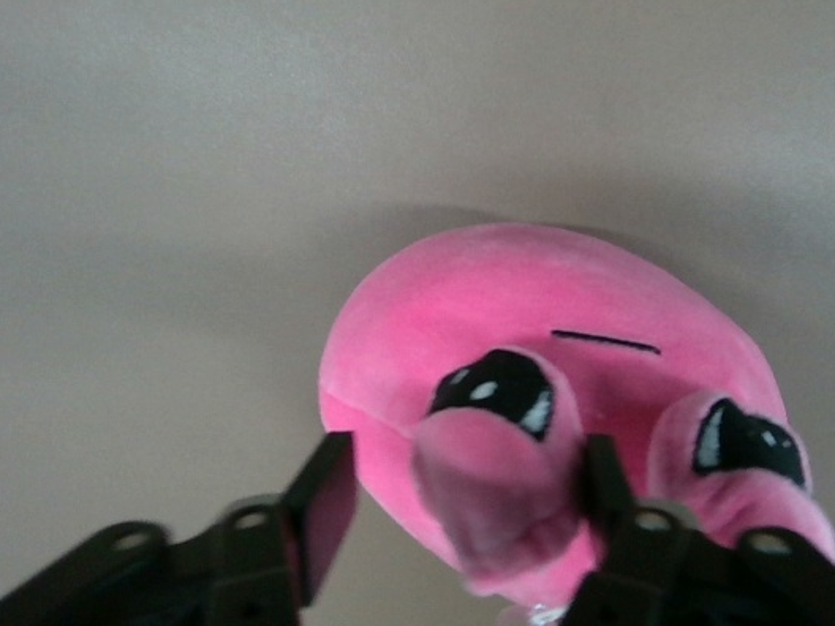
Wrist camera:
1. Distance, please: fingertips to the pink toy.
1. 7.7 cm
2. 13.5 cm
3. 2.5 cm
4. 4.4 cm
3
